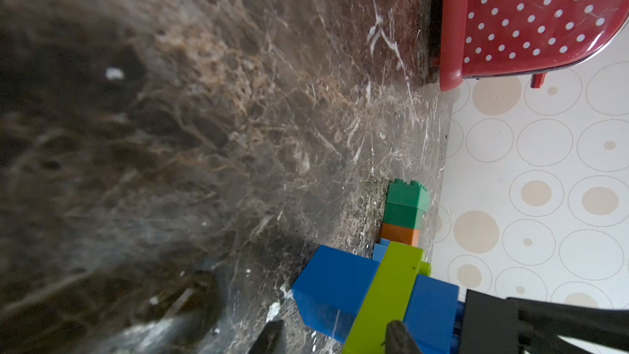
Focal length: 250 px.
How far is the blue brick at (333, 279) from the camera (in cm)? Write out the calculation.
Real size: about 4.4 cm
Edge pixels: (312, 328), (346, 252)
Size in pixels = sqrt((346 - 312)^2 + (328 - 252)^2) = 83 px
Depth = focal length * real size / size in pixels = 250 * 4.4 / 83 = 13.3 cm
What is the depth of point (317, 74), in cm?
13.0
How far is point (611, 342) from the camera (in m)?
0.099
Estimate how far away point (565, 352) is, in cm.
11.5
